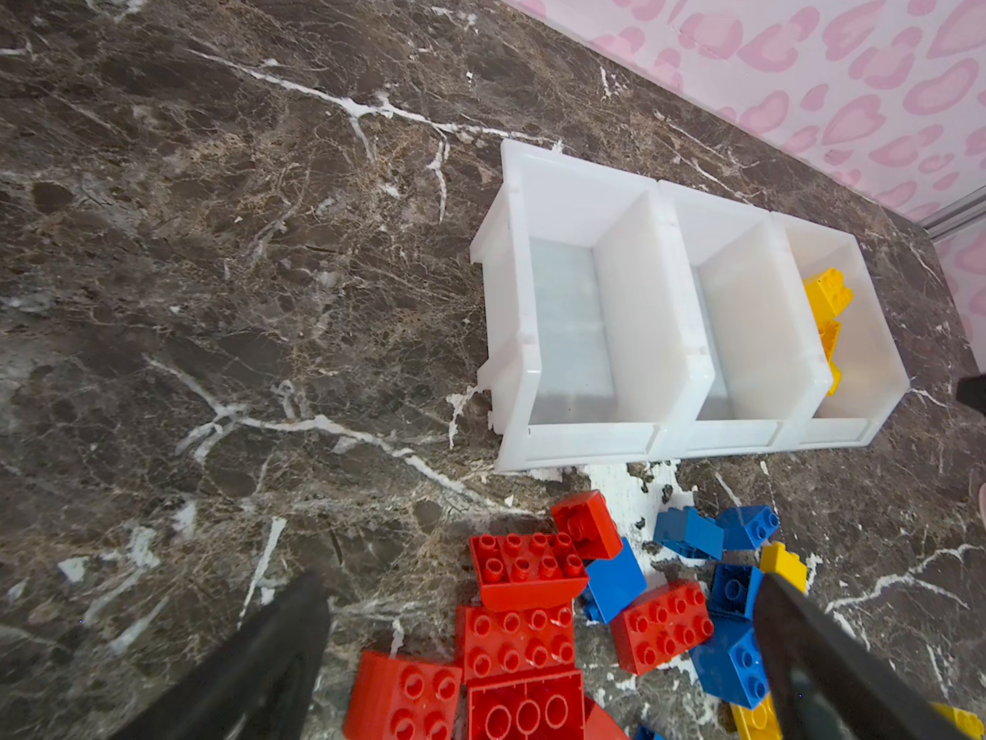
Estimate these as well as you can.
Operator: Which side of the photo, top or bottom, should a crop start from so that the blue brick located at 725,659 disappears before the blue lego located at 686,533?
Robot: bottom
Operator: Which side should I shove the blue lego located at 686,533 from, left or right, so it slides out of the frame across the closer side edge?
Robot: left
